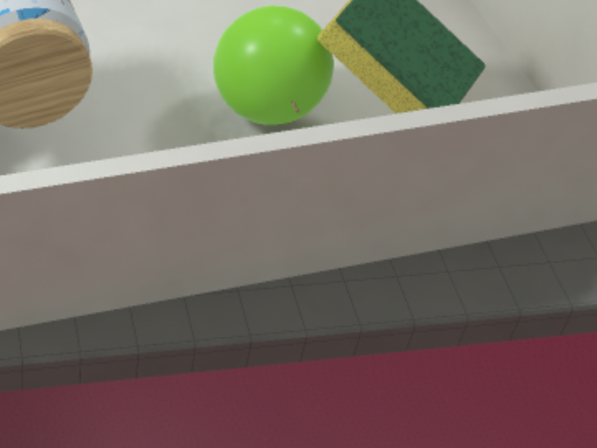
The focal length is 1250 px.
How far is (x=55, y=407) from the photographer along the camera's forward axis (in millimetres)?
1616

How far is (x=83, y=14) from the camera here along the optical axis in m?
0.95

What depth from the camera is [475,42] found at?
995mm

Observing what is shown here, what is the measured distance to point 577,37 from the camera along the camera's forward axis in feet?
2.97

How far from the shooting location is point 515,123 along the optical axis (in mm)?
772

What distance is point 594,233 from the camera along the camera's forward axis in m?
0.88

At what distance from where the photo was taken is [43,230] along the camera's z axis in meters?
0.69

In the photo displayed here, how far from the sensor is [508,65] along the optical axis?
981mm

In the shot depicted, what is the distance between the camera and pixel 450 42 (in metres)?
0.87
